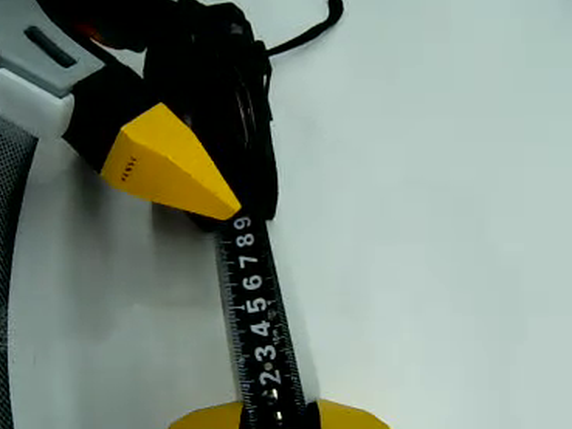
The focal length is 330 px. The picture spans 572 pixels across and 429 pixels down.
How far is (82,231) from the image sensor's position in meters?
0.167

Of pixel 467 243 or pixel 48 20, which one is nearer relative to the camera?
pixel 48 20

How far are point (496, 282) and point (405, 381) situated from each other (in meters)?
0.070

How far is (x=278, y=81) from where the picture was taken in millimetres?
207

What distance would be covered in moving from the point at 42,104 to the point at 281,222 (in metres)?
0.118

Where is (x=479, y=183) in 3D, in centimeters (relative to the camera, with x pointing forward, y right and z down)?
(16.6, 11.1, -2.0)

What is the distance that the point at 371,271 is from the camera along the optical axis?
0.147 m

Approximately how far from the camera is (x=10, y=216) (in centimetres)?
18.9

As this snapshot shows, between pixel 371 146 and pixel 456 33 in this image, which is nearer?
pixel 371 146

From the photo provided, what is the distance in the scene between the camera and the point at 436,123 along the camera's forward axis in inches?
7.32

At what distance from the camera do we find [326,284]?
14.6 centimetres

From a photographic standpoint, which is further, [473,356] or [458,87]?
[458,87]

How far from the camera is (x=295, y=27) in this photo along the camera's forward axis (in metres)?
0.244

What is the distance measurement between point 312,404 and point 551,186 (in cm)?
19.6

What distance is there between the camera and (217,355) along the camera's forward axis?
0.438 ft

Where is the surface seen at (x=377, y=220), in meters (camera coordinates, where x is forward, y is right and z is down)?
(0.158, 0.045, 0.003)

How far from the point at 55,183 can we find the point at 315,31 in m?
0.218

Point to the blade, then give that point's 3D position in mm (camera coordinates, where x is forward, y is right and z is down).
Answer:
(253, 295), at (119, -12, 30)
